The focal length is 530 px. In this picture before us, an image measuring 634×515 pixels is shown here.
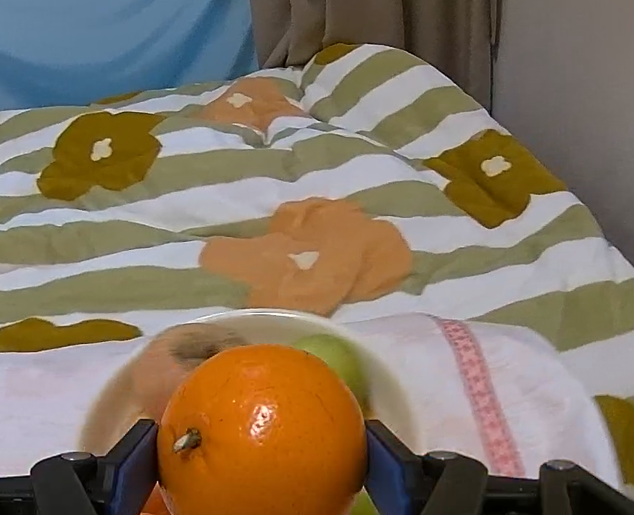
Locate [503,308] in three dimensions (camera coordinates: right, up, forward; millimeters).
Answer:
(225, -58, 623)

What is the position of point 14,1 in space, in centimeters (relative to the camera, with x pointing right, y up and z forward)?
(-79.2, 72.4, 118.8)

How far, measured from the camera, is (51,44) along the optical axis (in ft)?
4.229

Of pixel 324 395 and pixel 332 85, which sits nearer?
pixel 324 395

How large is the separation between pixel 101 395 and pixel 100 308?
399mm

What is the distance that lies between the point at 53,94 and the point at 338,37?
81.8cm

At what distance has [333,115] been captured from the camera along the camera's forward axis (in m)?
1.095

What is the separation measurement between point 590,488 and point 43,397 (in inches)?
14.01

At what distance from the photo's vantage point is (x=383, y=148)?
875 millimetres

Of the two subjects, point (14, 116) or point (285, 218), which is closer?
point (285, 218)

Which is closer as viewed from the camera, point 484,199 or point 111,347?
point 111,347

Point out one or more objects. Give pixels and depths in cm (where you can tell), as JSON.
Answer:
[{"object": "cream plate", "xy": [248, 319]}, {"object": "blue sheet", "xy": [59, 2], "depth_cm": 122.9}]

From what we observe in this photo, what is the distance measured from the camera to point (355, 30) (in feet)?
3.842

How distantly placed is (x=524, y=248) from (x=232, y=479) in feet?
2.189

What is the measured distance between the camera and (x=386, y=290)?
2.246 feet

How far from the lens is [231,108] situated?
1.076 metres

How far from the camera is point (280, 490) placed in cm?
10.6

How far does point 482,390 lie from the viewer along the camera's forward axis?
33.4 cm
